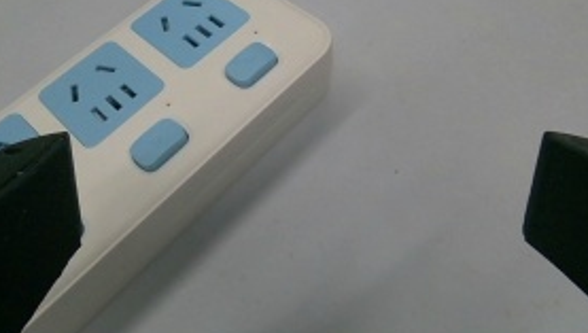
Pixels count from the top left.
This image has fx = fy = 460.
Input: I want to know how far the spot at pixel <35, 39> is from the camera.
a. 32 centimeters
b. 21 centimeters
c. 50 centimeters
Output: b
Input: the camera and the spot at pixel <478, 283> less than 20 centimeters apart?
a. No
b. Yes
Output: b
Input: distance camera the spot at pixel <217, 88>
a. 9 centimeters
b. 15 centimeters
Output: b
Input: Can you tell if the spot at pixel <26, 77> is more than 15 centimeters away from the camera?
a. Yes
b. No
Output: a
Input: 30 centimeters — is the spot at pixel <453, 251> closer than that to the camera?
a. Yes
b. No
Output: a
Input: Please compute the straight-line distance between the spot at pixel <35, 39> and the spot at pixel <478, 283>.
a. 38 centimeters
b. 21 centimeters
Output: b
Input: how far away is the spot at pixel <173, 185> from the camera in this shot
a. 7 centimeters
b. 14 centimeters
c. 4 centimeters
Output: b
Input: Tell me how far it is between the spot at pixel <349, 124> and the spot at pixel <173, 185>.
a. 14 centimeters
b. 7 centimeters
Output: b
